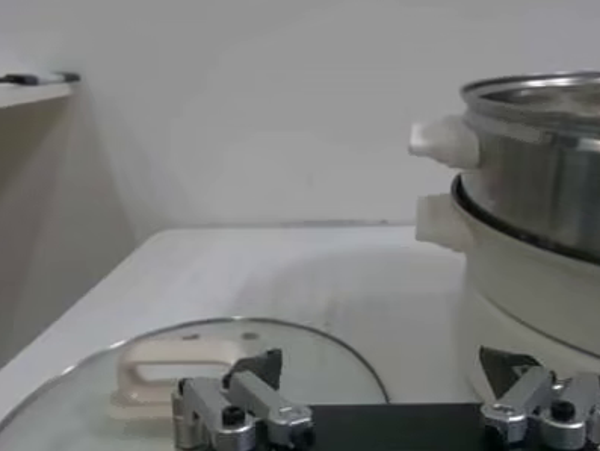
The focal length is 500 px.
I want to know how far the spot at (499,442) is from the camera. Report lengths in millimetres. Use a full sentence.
Along the camera's viewing axis, the spot at (499,442) is 144 mm out.
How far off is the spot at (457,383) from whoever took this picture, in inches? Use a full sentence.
The depth of the spot at (457,383) is 15.0 in.
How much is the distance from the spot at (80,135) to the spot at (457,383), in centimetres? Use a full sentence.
The straight-line distance between the spot at (80,135) and the spot at (457,383) is 63.9 cm.
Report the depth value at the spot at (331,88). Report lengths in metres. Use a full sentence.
The range from the camera to the spot at (331,88) is 0.679 m.
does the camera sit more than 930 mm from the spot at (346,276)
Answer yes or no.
no
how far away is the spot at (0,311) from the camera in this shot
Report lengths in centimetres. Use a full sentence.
In camera coordinates, the spot at (0,311) has a depth of 90.0 cm.
